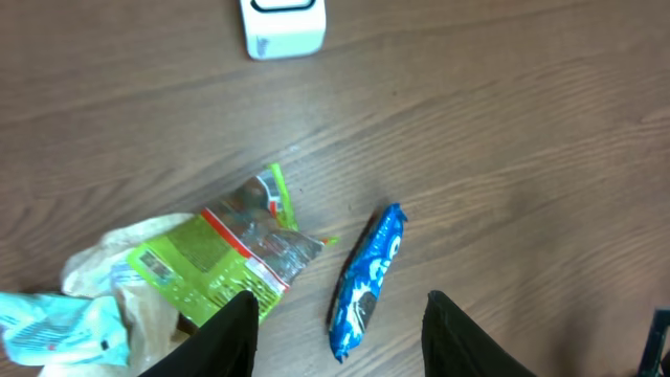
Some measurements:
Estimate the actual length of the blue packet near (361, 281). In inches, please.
7.3 inches

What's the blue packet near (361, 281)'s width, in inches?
1.8 inches

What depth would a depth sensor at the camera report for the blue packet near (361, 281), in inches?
15.4 inches

